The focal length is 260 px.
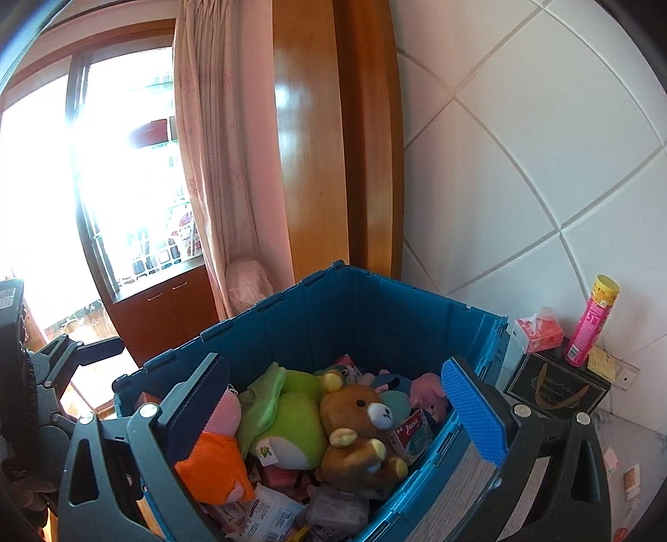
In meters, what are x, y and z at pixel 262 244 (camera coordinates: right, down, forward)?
(-0.427, -0.226, 1.498)

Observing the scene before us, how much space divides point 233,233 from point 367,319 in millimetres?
1087

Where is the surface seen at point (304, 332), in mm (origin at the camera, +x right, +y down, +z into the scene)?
(-64, 111, 555)

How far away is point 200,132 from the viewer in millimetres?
920

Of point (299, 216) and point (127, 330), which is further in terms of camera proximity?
point (127, 330)

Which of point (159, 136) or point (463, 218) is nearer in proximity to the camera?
point (463, 218)

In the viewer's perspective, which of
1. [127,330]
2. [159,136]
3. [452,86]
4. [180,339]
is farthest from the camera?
[180,339]

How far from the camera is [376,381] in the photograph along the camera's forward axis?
56.6 centimetres

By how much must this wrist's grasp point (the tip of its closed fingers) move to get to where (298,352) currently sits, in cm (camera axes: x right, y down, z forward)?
(-7.8, 11.9, 42.7)

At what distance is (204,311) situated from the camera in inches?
56.89

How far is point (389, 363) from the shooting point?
1.994 ft

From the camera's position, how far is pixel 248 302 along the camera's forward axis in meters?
1.255

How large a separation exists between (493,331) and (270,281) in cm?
134.6

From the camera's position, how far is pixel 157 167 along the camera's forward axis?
43.07 inches

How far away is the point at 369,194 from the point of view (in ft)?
2.218

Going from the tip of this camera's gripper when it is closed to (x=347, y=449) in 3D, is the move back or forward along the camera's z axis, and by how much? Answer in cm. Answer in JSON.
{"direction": "forward", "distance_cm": 15.8}

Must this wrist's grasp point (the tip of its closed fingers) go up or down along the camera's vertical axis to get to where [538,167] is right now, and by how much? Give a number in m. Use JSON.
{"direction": "up", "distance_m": 0.301}

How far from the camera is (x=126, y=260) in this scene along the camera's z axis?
1.185 metres

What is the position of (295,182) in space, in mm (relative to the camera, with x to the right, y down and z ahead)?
(-124, -330, 797)

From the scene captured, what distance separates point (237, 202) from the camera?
1.337 metres

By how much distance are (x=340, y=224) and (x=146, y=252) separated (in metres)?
1.292

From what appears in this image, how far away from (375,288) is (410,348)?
160 millimetres

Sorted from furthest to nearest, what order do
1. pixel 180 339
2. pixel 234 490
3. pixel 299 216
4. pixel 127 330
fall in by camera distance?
1. pixel 180 339
2. pixel 127 330
3. pixel 299 216
4. pixel 234 490

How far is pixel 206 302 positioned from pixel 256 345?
115.9cm

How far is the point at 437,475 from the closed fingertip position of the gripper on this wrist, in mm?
193

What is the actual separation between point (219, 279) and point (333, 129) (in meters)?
0.956
